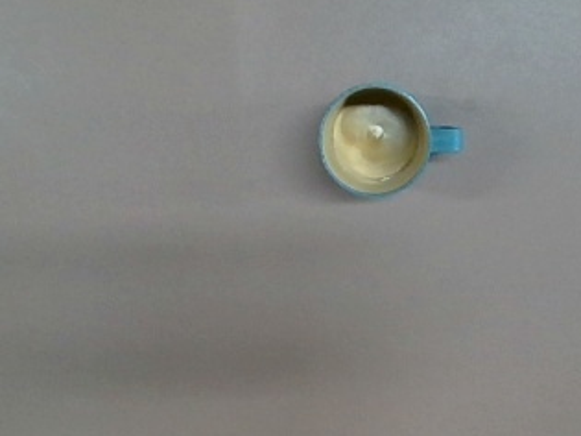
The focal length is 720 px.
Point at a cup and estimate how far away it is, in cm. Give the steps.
Position in the image: (377, 139)
Edges: (352, 89), (412, 179)
Size in pixels = √((412 − 352)² + (179 − 89)²) = 108 px
True size ≈ 8.9 cm
Distance from the camera = focal length × true size / size in pixels = 720 × 8.9 / 108 = 59.3 cm
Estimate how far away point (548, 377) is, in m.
0.661
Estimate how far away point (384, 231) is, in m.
0.634
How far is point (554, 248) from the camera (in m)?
0.630
